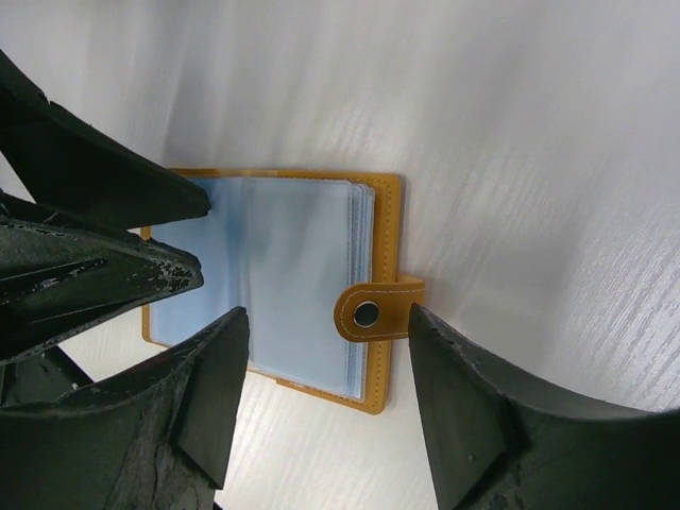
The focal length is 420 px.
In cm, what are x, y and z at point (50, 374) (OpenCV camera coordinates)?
(-22.7, 9.1, 32.3)

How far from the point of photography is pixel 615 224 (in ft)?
0.44

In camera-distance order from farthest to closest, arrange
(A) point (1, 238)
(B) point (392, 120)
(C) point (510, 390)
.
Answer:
1. (B) point (392, 120)
2. (A) point (1, 238)
3. (C) point (510, 390)

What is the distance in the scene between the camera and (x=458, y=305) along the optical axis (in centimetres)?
16.3

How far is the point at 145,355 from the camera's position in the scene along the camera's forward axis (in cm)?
26.5

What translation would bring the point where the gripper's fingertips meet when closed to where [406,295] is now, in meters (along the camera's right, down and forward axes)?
(0.028, -0.006, 0.005)

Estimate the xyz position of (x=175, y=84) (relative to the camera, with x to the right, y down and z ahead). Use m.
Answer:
(-0.088, -0.093, 0.222)

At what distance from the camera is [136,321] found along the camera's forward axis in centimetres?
26.4

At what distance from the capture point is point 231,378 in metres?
0.12

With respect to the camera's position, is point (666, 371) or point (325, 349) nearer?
point (666, 371)

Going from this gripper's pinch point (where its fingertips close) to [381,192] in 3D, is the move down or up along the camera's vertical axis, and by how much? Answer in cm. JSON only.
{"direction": "up", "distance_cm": 4.7}

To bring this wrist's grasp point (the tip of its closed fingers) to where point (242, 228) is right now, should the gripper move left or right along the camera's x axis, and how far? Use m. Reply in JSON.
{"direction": "left", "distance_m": 0.043}

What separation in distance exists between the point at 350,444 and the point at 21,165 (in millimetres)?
194

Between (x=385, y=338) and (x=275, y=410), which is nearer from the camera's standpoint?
(x=385, y=338)

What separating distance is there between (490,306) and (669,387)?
0.06 metres

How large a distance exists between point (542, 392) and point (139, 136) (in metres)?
0.24

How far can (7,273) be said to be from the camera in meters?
0.14

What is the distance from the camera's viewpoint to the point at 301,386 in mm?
203

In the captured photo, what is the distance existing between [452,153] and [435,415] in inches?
3.76

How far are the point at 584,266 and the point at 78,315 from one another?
0.602 feet

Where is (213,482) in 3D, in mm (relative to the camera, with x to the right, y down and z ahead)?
(-32, 56, 103)

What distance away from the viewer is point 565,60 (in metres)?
0.14

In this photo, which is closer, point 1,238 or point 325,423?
point 1,238

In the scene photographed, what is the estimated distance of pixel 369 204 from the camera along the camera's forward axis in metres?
0.17

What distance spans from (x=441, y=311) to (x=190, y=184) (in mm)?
133

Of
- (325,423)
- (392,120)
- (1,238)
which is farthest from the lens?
(325,423)

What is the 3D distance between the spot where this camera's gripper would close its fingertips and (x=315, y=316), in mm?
39
